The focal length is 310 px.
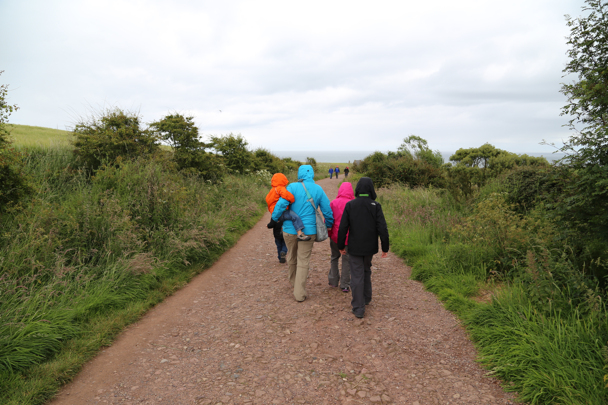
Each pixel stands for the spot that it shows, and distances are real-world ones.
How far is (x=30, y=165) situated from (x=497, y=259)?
1054 centimetres

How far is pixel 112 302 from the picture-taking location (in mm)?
4715

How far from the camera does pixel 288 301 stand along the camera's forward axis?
5.15 metres

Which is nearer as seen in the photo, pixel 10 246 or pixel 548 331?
pixel 548 331

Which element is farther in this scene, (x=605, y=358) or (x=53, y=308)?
(x=53, y=308)

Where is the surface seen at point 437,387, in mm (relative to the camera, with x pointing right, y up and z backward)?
(1325, -1828, -3107)

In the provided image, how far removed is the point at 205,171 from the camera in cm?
1284

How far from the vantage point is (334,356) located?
364 cm

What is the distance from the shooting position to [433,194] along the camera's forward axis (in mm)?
11766

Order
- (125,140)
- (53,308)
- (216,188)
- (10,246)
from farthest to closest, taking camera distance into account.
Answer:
(216,188), (125,140), (10,246), (53,308)

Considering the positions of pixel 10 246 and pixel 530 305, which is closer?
pixel 530 305

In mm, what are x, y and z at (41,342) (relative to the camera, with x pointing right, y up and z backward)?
(-2974, -1582, -3555)

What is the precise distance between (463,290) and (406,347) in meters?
1.71

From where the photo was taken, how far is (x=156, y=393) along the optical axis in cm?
308

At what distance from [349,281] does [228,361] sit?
2244 mm

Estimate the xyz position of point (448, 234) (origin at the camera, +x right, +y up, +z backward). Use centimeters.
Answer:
(330, -72, -717)

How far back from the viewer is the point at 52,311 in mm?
4004

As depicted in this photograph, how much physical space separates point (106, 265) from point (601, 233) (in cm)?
696

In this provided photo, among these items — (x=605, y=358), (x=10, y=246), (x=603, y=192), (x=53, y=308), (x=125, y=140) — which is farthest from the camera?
(x=125, y=140)

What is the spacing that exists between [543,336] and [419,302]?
1.93 meters

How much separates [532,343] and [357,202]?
2566 mm

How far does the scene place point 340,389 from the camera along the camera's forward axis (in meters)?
3.11

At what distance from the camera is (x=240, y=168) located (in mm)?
19297
